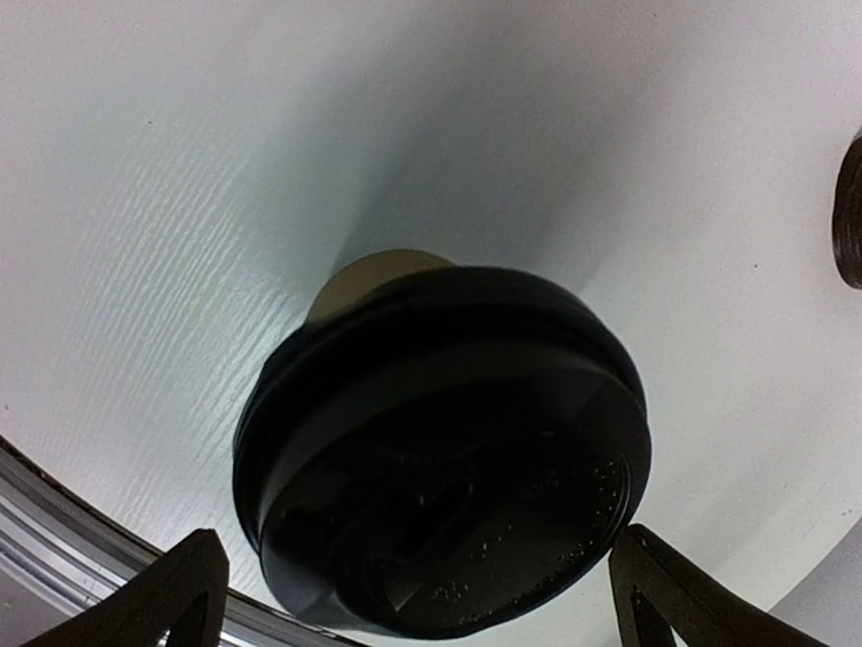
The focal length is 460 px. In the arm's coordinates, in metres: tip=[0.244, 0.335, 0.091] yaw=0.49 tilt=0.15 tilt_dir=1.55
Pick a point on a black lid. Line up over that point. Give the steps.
Black lid: pixel (446, 446)
Going straight down, the gripper lands at: (418, 560)
Offset right in the image ≈ 0.005 m
Offset up in the image ≈ 0.038 m
Image right, in the arm's axes = (cos(yaw), sin(yaw)) = (cos(0.49), sin(0.49)) = (0.882, 0.471)
Image up, in the arm's axes = (-sin(yaw), cos(yaw)) = (-0.471, 0.882)
Move = offset right · image right + offset up · image up = 0.005 · (0.882, 0.471) + 0.038 · (-0.471, 0.882) = (-0.013, 0.036) m
New position = tip + move = (0.244, 0.335) + (-0.013, 0.036) = (0.231, 0.371) m
Distance to move = √((-0.013)² + 0.036²) = 0.038 m
Lined up before the move (within 0.02 m)? 0.038 ≥ 0.02, so no
